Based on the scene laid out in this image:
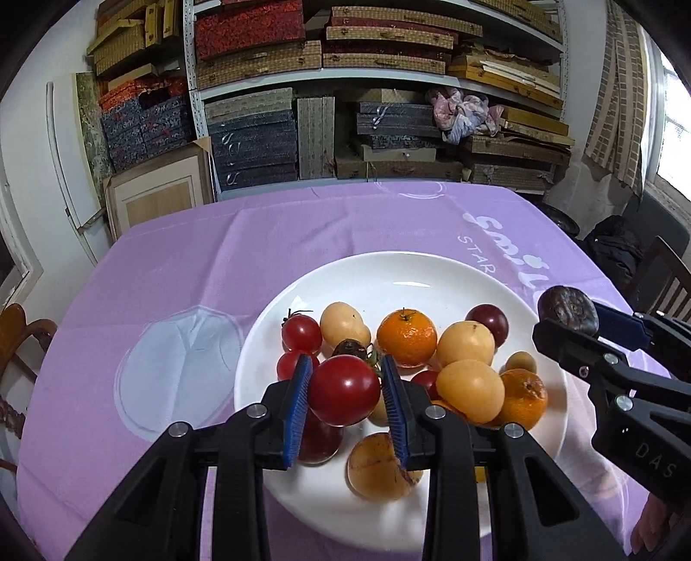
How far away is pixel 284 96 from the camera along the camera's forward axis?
888 mm

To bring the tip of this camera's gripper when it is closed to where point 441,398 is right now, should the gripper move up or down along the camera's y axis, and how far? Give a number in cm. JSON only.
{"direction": "down", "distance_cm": 3.0}

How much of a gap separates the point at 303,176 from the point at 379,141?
38.9 cm

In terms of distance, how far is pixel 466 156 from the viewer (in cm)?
107.9

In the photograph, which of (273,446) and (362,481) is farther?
(362,481)

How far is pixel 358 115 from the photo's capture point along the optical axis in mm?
967

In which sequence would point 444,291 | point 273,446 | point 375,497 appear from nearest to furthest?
point 273,446
point 375,497
point 444,291

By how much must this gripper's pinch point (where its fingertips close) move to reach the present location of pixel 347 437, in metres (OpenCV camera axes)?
(0.001, 0.066, 0.038)

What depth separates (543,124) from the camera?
886 mm

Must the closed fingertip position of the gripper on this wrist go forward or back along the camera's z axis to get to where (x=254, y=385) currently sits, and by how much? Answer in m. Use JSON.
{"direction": "forward", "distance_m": 0.045}

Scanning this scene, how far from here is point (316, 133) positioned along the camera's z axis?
103.0 cm

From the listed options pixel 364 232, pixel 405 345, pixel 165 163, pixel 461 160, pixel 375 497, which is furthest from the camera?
pixel 461 160

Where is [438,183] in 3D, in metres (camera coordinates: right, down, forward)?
(0.202, -0.245, 0.527)

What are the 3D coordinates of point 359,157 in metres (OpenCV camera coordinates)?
(0.056, -0.651, 1.146)

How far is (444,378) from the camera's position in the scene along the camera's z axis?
14.8 centimetres

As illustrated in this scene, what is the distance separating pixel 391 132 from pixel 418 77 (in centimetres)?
30.6

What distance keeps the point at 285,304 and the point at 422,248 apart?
0.677 ft

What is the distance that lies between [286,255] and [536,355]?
1.013 ft

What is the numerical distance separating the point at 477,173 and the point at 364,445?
1319 mm

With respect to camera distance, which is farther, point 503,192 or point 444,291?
point 503,192

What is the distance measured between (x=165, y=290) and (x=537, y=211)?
709 millimetres

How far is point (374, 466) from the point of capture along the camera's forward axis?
0.400ft

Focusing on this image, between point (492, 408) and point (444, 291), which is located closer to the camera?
point (492, 408)

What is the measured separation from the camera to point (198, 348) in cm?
23.3

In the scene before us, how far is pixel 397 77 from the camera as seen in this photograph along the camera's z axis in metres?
0.843

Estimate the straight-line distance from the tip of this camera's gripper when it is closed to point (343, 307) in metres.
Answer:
0.078

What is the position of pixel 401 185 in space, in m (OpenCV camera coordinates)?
(0.111, -0.224, 0.507)
